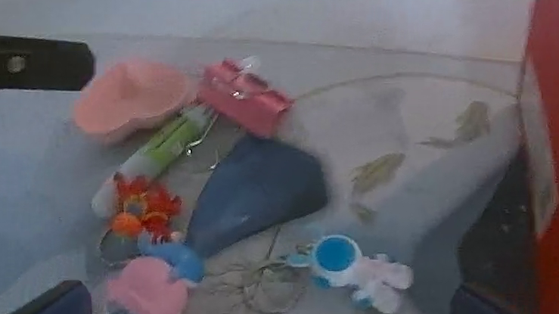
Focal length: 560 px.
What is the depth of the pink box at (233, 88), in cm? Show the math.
Actual span ≈ 5.5 cm
Endpoints: (204, 71), (283, 119)
Span in pixels = sqrt((283 - 204)^2 + (119 - 71)^2) = 92 px
Depth = focal length * actual span / span in pixels = 560 * 5.5 / 92 = 33.5 cm
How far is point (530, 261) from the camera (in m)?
0.259
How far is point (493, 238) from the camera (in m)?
0.271
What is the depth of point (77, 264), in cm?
29.8
